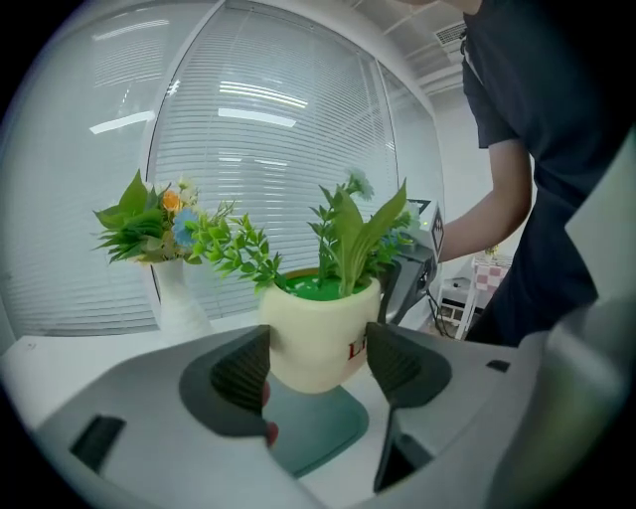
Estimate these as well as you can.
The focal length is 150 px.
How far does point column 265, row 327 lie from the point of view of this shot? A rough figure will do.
roughly 8 cm
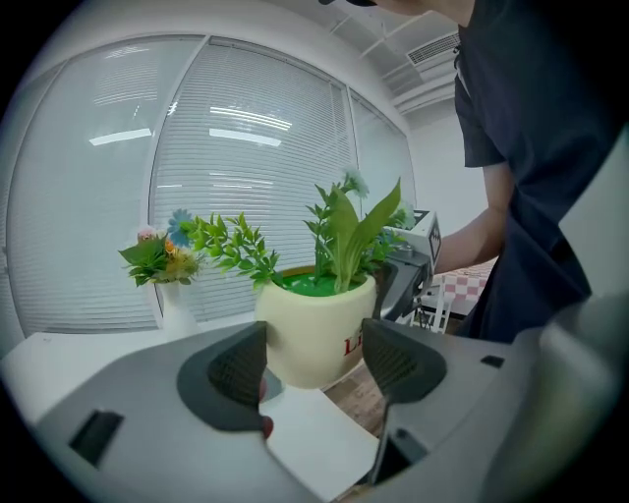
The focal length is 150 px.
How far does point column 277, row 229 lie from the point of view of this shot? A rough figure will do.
roughly 58 cm
